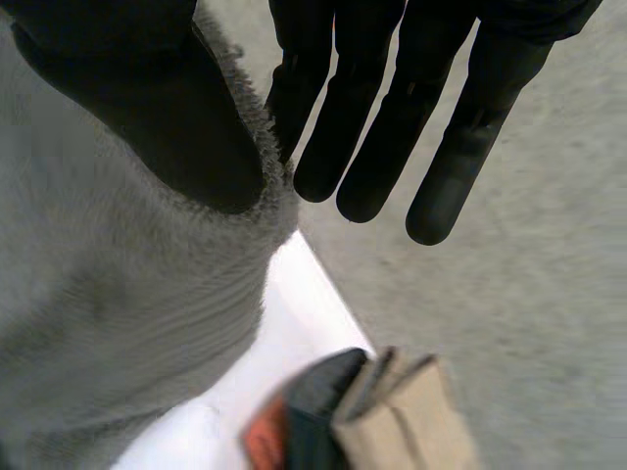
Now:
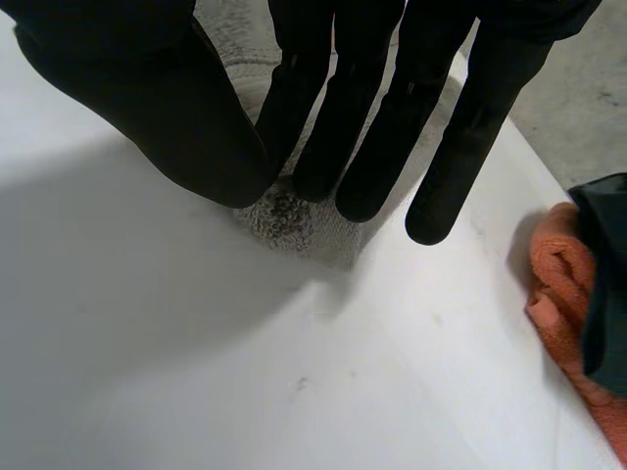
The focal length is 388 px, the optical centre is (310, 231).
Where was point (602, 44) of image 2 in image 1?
[380, 226]
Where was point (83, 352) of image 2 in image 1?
out of view
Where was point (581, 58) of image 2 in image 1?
[368, 233]
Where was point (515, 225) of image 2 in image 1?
[270, 391]
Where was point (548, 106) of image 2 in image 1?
[349, 263]
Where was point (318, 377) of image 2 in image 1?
out of view
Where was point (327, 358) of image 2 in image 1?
out of view
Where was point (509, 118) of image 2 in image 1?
[322, 268]
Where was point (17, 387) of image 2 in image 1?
out of view
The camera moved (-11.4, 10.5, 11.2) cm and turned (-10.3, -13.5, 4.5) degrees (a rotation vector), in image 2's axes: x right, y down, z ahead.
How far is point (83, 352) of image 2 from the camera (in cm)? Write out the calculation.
Match in image 1: out of view, so can't triangulate
Depth by eye ≈ 9.8 cm
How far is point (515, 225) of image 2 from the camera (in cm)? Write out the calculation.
Match in image 1: (270, 391)
Lens distortion: small
Corrected for the turn = (270, 391) rotated by (10.3, 13.5, -4.5) degrees = (371, 314)
Shift in x = 371 − 515 = -144 px
Pixels from centre = 371 − 310 = 61 px
Depth = (focal length × move right − pixels from centre × move ahead) ÷ shift = (388 × (-11.4) − 61 × 11.2) ÷ (-144) = (-4423.2 − 683.2) ÷ (-144) = -5106.4 ÷ (-144) = 35.5 cm
